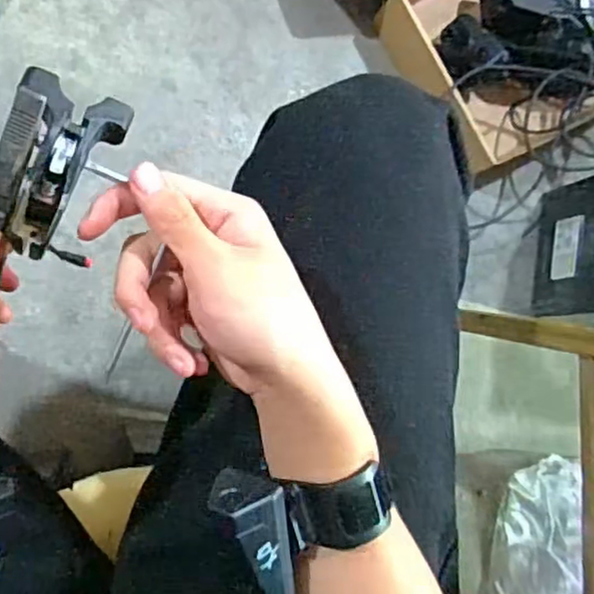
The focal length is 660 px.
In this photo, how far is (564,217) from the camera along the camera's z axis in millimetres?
942

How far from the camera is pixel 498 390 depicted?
0.997 meters

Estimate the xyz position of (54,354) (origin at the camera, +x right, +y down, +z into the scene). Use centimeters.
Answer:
(-31.8, 7.6, 81.6)

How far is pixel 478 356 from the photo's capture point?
3.116ft

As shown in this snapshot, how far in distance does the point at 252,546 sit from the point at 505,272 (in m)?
0.766

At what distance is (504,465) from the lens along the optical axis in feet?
3.063

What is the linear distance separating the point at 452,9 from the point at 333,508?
0.861 m

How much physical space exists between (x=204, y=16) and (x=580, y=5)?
0.502 m

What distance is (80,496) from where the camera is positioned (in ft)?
1.753

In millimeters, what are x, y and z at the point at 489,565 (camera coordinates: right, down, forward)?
(244, 353, 908)

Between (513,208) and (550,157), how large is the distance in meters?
0.103

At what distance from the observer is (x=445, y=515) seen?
1.361 ft

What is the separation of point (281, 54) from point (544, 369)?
0.554 metres

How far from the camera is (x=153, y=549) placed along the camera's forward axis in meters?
0.422

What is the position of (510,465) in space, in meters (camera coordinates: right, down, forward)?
(0.279, 0.229, 0.943)

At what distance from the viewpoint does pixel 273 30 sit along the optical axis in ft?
2.948

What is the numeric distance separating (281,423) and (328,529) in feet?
0.180

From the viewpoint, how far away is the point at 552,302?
94.4 cm
